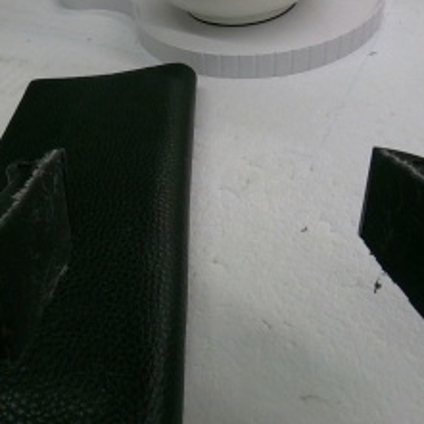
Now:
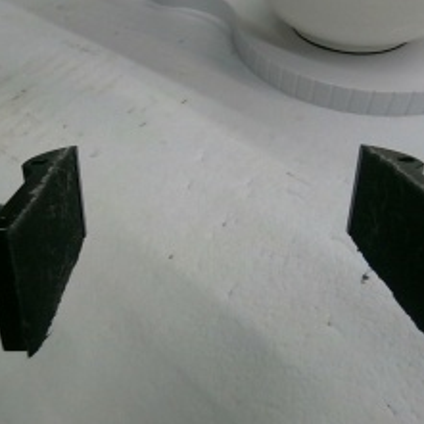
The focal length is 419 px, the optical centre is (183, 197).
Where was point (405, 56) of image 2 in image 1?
[288, 21]
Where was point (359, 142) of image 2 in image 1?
[249, 103]
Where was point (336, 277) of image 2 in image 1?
[223, 220]
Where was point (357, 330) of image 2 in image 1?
[240, 263]
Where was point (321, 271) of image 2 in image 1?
[209, 217]
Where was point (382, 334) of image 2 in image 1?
[262, 262]
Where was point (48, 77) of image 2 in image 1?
out of view
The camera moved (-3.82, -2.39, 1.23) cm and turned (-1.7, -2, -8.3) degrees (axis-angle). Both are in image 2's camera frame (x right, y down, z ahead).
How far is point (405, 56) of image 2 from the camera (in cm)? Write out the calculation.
In image 1: (288, 21)
Lens distortion: small
Corrected for the turn = (288, 21) rotated by (1.7, 2, 8.3) degrees = (331, 23)
Parallax in x = 331 − 405 = -74 px
Pixels from centre = 331 − 183 = 148 px
Depth = (focal length × move right − pixels from centre × move ahead) ÷ parallax = (419 × (-3.82) − 148 × 1.23) ÷ (-74) = (-1600.58 − 182.04) ÷ (-74) = -1782.62 ÷ (-74) = 24.1 cm
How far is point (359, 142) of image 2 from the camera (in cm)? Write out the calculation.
In image 1: (249, 103)
Lens distortion: small
Corrected for the turn = (249, 103) rotated by (1.7, 2, 8.3) degrees = (279, 101)
Parallax in x = 279 − 359 = -80 px
Pixels from centre = 279 − 183 = 96 px
Depth = (focal length × move right − pixels from centre × move ahead) ÷ parallax = (419 × (-3.82) − 96 × 1.23) ÷ (-80) = (-1600.58 − 118.08) ÷ (-80) = -1718.66 ÷ (-80) = 21.5 cm
